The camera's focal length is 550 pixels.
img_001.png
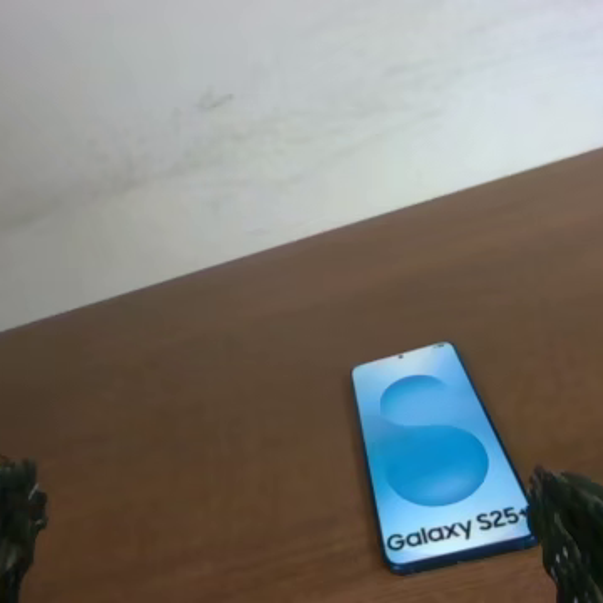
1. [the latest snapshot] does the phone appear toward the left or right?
right
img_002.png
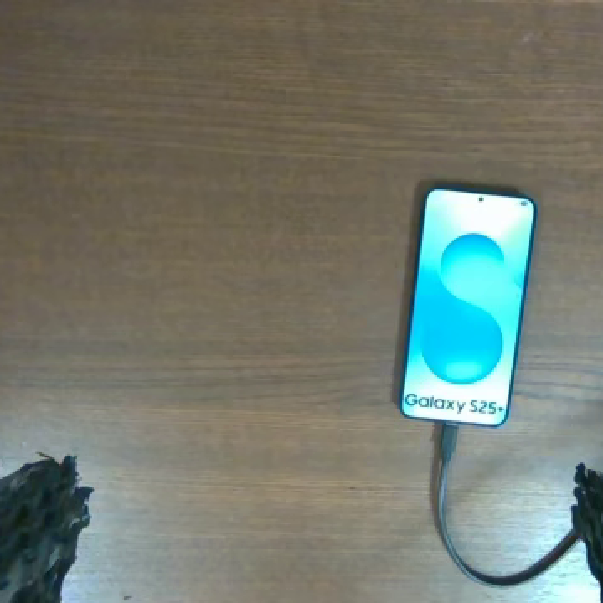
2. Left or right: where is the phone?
right
